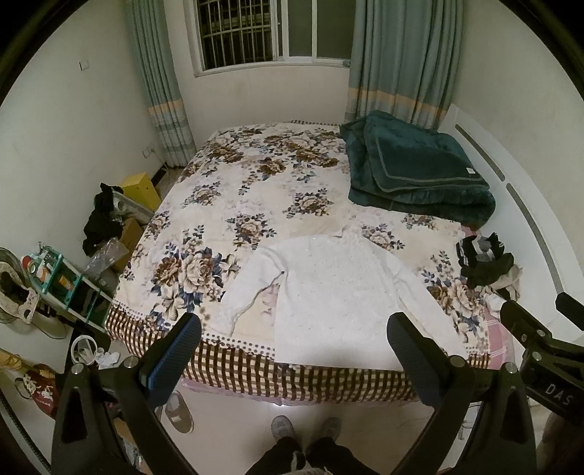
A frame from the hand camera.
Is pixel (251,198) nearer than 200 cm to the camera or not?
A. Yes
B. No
A.
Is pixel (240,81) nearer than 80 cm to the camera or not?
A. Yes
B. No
B.
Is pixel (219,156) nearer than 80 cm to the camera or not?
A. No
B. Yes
A.
